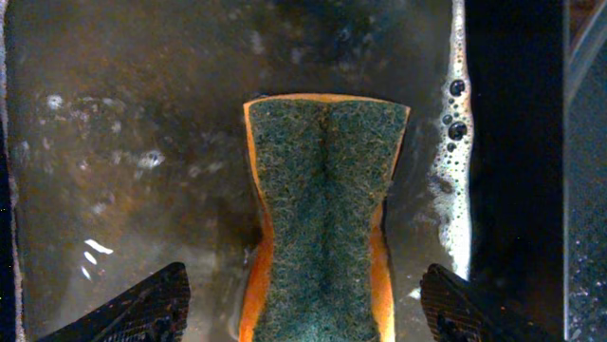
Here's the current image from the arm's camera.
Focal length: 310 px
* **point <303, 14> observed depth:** 0.11 m
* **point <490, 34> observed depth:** 0.10 m
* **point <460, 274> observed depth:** 0.12 m
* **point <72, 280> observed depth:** 0.12 m
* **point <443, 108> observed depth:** 0.12 m
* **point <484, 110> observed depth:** 0.11 m
